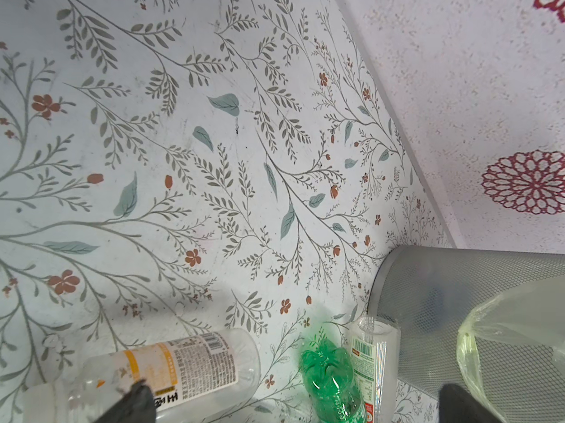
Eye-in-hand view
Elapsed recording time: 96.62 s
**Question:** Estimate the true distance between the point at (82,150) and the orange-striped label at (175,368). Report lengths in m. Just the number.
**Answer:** 0.153

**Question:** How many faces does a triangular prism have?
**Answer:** Five

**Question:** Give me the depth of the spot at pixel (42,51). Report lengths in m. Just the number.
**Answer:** 0.201

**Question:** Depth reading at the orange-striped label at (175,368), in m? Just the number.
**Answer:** 0.209

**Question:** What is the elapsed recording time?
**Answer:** 96.62 s

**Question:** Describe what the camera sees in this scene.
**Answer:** A white surface printed with leafy branches and small reddish flowers fills much of the view, with a pale surface carrying red lacy patterns beyond it. Along the lower part are a clear bottle with a white and orange label, a shiny green plastic item, and a clear item with a printed label. To the right is a grey mesh bin with a pale translucent bag in it.

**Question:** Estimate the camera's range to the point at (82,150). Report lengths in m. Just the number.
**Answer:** 0.215

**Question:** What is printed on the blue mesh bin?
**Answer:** The mesh bin is grey, not blue, and no print is visible on it.

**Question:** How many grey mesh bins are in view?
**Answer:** One

